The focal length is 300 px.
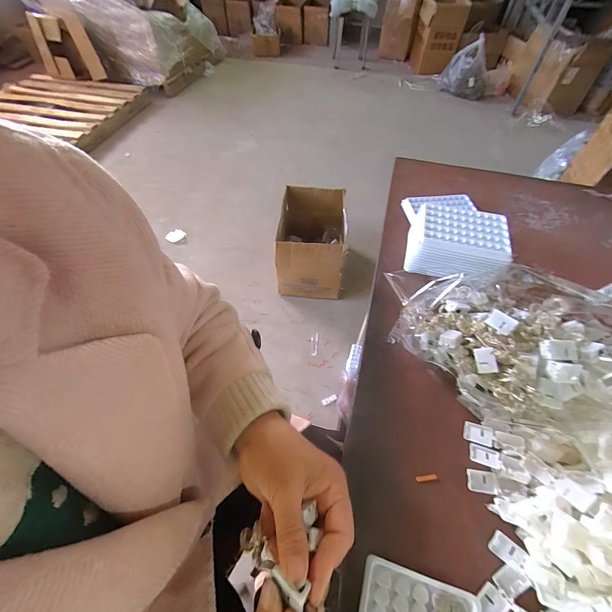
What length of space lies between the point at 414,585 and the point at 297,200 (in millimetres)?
1374

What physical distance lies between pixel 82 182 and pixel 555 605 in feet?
1.614

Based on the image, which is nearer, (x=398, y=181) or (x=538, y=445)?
(x=538, y=445)

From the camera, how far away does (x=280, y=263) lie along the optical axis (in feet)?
3.911

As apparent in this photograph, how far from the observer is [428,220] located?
0.453m

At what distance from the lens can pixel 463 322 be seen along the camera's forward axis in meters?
0.373

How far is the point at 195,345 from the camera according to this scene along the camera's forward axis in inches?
13.06

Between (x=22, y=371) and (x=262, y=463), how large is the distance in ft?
0.553

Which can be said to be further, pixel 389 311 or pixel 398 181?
pixel 398 181

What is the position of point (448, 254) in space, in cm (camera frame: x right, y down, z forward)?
(20.9, -7.6, 43.7)

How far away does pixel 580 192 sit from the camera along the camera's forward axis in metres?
0.616

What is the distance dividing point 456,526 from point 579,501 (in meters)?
0.109

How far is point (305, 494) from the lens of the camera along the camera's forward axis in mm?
238

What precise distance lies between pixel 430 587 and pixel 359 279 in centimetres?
123.0

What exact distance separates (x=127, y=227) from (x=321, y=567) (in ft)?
0.909

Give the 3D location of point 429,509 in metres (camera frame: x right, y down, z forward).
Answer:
(0.128, 0.210, 0.309)

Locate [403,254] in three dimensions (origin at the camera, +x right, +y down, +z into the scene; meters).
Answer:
(0.162, -0.085, 0.498)

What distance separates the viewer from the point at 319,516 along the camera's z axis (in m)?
0.240

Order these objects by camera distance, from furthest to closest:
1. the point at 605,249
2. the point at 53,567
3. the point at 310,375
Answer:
the point at 310,375 > the point at 605,249 > the point at 53,567

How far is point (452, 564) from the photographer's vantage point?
28.3cm

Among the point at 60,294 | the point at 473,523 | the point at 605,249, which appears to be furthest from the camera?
the point at 605,249

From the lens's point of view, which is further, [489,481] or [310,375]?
[310,375]

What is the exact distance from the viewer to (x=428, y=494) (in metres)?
0.316
